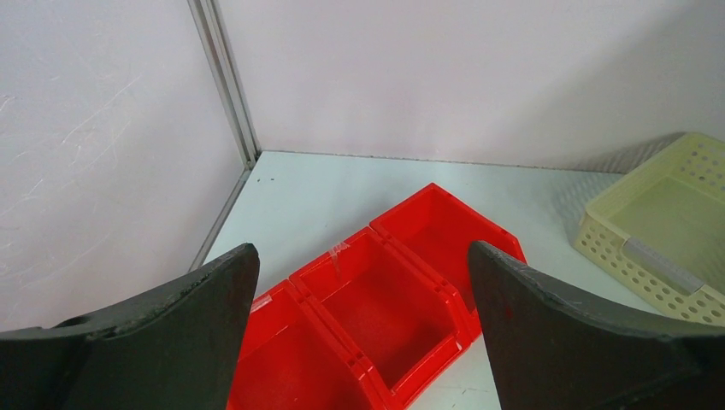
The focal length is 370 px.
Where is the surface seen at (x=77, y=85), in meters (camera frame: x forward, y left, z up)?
(0.368, 0.291, 0.121)

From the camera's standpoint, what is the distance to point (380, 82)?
0.602m

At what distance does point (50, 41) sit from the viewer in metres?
0.338

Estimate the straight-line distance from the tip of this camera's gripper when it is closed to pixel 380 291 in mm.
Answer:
351

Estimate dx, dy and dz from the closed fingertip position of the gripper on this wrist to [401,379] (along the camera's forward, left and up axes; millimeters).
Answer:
(220, -38, -157)

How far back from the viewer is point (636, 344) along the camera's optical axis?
56 mm

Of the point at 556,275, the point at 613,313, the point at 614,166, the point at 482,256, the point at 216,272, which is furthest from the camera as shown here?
the point at 614,166

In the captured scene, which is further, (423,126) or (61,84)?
(423,126)

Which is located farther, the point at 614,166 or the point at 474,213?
the point at 614,166

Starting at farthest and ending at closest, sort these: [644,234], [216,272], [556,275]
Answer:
[644,234] → [556,275] → [216,272]

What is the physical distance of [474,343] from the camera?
1.438 feet

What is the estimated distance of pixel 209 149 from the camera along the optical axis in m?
0.611

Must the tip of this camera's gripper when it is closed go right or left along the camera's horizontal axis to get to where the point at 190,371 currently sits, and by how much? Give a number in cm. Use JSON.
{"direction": "left", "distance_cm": 4.3}

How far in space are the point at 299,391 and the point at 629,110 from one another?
0.628 meters

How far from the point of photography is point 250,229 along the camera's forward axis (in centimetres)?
57.8

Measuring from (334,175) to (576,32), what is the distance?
42.6 cm

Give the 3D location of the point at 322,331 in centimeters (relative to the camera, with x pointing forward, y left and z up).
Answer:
(37.2, 4.3, -12.8)

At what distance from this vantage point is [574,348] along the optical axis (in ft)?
0.236

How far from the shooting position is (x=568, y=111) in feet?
1.933

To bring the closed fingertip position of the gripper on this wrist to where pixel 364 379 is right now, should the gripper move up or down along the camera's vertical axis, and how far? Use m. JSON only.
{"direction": "down", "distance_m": 0.143}

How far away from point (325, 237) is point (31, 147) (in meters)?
0.351

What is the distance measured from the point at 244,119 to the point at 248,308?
0.606 meters

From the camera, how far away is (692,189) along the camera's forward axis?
600 mm

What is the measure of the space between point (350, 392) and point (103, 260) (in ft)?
1.040

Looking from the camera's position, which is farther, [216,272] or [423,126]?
[423,126]

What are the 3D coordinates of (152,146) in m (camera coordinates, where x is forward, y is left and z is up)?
(0.482, 0.280, 0.078)

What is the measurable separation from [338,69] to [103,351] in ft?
1.926
